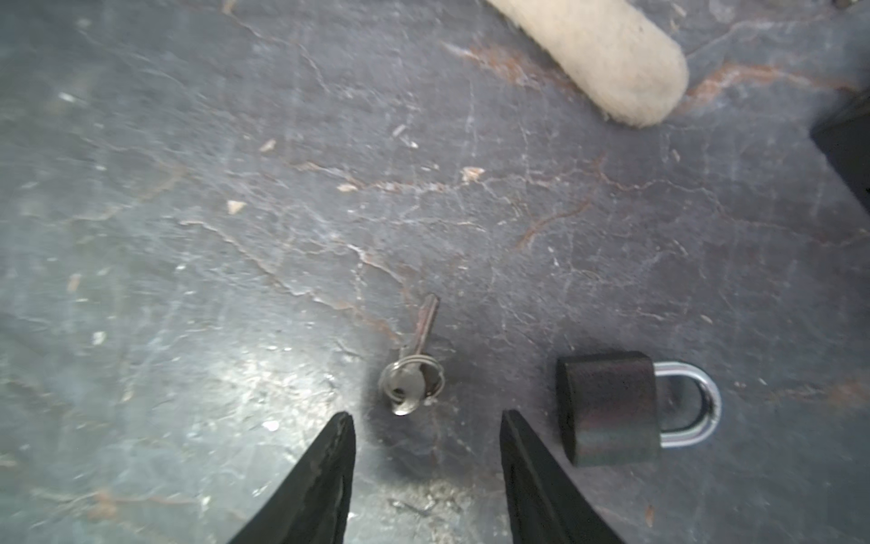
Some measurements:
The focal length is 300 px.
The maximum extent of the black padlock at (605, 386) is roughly 0.052 m.
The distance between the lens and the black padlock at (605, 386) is 0.098 m.
